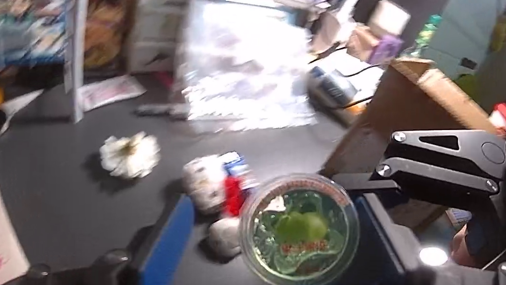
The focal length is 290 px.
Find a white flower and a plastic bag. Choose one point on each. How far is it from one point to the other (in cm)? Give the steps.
White flower: at (130, 159), depth ≈ 25.9 cm
Plastic bag: at (241, 72), depth ≈ 40.8 cm
Difference across the image ≈ 14.1 cm
Depth difference = 40.8 - 25.9 = 14.9 cm
Distance = √(difference across the image² + depth difference²) = √(14.1² + 14.9²) = 20.5 cm
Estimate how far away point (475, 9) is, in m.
1.225
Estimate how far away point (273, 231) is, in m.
0.109
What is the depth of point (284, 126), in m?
0.443
